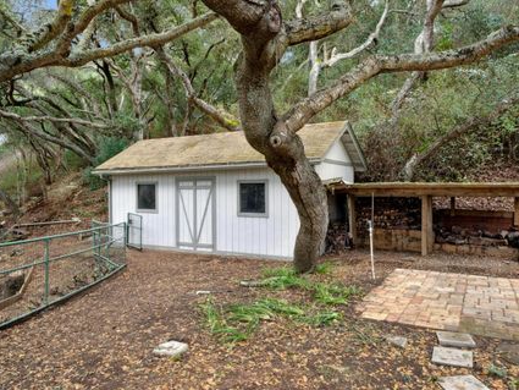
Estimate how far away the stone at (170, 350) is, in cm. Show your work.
Opposite edges: (153, 348), (188, 348)
True size ≈ 36.0 cm
Size in the image = 188 - 153 = 35 px
Focal length ≈ 370 px
Depth = focal length · true size / size in the image = 370 · 36.0 / 35 = 380.6 cm
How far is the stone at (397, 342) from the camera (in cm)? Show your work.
Opposite edges: (385, 337), (407, 343)
True size ≈ 24.7 cm
Size in the image = √((407 - 385)² + (343 - 337)²) = 23 px
Depth = focal length · true size / size in the image = 370 · 24.7 / 23 = 397.3 cm
